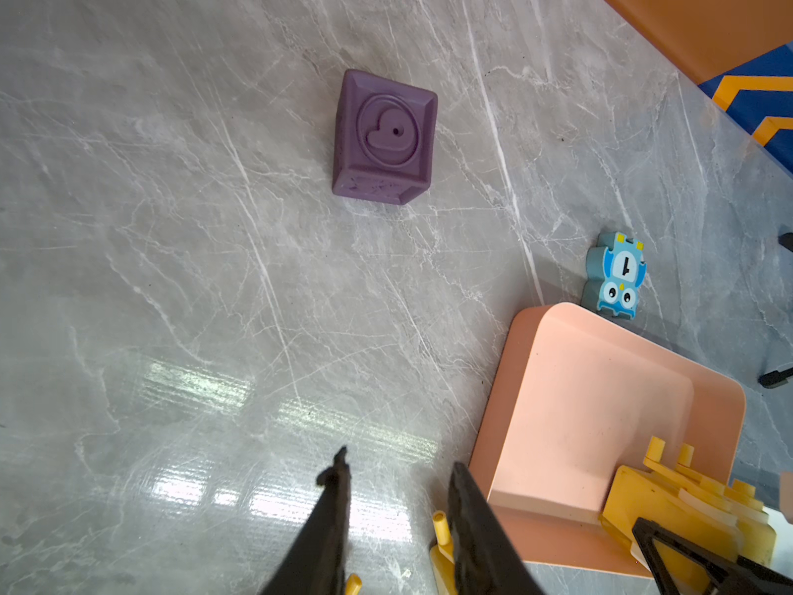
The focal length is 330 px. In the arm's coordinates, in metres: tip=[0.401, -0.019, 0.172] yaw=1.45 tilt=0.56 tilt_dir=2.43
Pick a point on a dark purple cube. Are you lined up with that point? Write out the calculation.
Dark purple cube: at (385, 120)
Where the gripper would land: (333, 365)
Offset right in the picture ≈ 0.025 m
Offset up in the picture ≈ 0.144 m
Picture right, in the arm's axes = (cos(yaw), sin(yaw)) = (cos(1.45), sin(1.45)) = (0.121, 0.993)
Picture up, in the arm's axes = (-sin(yaw), cos(yaw)) = (-0.993, 0.121)
Move = offset right · picture right + offset up · picture up = 0.025 · (0.121, 0.993) + 0.144 · (-0.993, 0.121) = (-0.140, 0.042) m
New position = tip + move = (0.401, -0.019) + (-0.140, 0.042) = (0.261, 0.023) m
Distance to move = √((-0.140)² + 0.042²) = 0.146 m
Lined up (within 0.02 m)? 0.146 ≥ 0.02, so no
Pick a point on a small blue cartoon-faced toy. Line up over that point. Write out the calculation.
Small blue cartoon-faced toy: at (613, 261)
Where the gripper would land: (333, 365)
Offset right in the picture ≈ 0.247 m
Offset up in the picture ≈ 0.073 m
Picture right, in the arm's axes = (cos(yaw), sin(yaw)) = (cos(1.45), sin(1.45)) = (0.121, 0.993)
Picture up, in the arm's axes = (-sin(yaw), cos(yaw)) = (-0.993, 0.121)
Move = offset right · picture right + offset up · picture up = 0.247 · (0.121, 0.993) + 0.073 · (-0.993, 0.121) = (-0.043, 0.254) m
New position = tip + move = (0.401, -0.019) + (-0.043, 0.254) = (0.358, 0.235) m
Distance to move = √((-0.043)² + 0.254²) = 0.258 m
Lined up already (within 0.02 m)? 0.258 ≥ 0.02, so no
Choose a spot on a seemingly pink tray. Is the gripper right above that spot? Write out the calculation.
Seemingly pink tray: at (590, 389)
Where the gripper would land: (333, 365)
Offset right in the picture ≈ 0.240 m
Offset up in the picture ≈ -0.039 m
Picture right, in the arm's axes = (cos(yaw), sin(yaw)) = (cos(1.45), sin(1.45)) = (0.121, 0.993)
Picture up, in the arm's axes = (-sin(yaw), cos(yaw)) = (-0.993, 0.121)
Move = offset right · picture right + offset up · picture up = 0.240 · (0.121, 0.993) + (-0.039) · (-0.993, 0.121) = (0.068, 0.234) m
New position = tip + move = (0.401, -0.019) + (0.068, 0.234) = (0.469, 0.215) m
Distance to move = √(0.068² + 0.234²) = 0.244 m
Lined up (within 0.02 m)? 0.244 ≥ 0.02, so no
